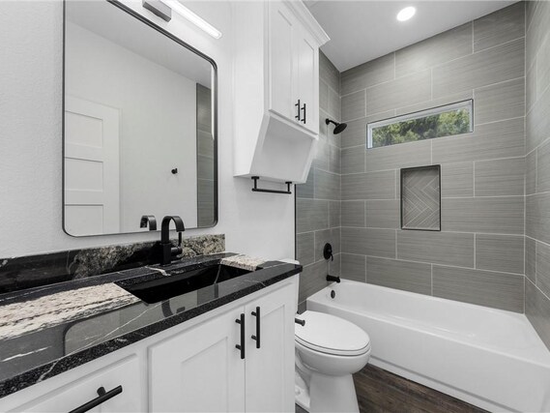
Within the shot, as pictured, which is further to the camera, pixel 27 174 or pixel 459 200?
pixel 459 200

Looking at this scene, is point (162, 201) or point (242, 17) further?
point (242, 17)

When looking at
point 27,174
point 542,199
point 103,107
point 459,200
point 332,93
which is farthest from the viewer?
point 332,93

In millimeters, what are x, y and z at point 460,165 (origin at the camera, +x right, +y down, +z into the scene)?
(1652, -360, 2095)

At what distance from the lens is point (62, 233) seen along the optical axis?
3.20ft

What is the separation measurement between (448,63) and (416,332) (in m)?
2.32

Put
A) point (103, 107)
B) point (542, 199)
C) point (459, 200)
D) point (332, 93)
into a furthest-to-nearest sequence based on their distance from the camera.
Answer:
point (332, 93), point (459, 200), point (542, 199), point (103, 107)

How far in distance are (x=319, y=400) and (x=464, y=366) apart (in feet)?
3.19

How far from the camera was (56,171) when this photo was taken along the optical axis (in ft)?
3.16

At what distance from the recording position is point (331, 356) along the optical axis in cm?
139

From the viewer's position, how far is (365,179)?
2.63 meters

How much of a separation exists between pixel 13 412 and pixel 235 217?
121cm

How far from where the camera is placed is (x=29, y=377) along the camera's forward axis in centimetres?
44

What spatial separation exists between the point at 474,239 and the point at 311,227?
1400mm

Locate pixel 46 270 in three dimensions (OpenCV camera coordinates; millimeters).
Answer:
(-814, 229, 926)

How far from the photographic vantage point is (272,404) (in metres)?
1.04

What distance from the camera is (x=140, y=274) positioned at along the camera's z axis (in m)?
1.04

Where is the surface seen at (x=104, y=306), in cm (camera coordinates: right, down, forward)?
(-48, 28, 73)

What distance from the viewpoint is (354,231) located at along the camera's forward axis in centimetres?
273

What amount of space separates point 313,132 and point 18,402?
1.76 m

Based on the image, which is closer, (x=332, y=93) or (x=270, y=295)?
(x=270, y=295)

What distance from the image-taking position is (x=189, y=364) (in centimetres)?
73

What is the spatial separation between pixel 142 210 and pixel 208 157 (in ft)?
1.53
